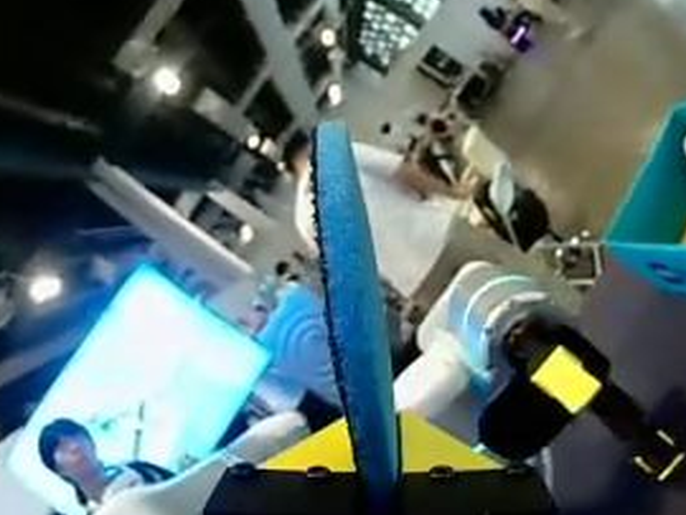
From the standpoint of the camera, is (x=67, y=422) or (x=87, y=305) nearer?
(x=67, y=422)

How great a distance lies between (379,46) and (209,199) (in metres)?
3.40

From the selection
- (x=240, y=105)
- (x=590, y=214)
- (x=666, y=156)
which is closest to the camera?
(x=666, y=156)

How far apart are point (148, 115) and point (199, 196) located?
1.37m

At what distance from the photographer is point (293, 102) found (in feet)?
24.87

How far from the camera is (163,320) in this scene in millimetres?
1990

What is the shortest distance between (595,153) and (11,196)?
5.87 meters

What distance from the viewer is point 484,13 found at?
22.109 feet

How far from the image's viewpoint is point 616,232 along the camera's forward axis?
794 millimetres

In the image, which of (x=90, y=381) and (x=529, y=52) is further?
(x=529, y=52)

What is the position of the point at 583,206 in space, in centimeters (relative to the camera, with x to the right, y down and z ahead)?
(158.1, -32.1, 327.5)

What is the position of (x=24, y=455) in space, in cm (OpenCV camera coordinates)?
(-123.4, 77.8, 170.0)

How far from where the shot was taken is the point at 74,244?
21.022 feet

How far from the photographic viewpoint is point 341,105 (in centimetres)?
747.2

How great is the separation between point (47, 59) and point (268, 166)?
3538 mm

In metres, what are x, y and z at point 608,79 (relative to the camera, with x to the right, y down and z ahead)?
(2.290, -1.522, 4.043)

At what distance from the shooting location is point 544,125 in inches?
197.20

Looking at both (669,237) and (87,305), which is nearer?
(669,237)

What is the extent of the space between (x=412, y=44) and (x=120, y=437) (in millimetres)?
6766

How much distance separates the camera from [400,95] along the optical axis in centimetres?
728.8

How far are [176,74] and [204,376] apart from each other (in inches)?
225.40

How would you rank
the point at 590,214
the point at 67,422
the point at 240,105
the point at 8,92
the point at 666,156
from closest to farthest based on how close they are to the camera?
the point at 666,156 → the point at 67,422 → the point at 590,214 → the point at 8,92 → the point at 240,105

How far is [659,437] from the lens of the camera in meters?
0.30
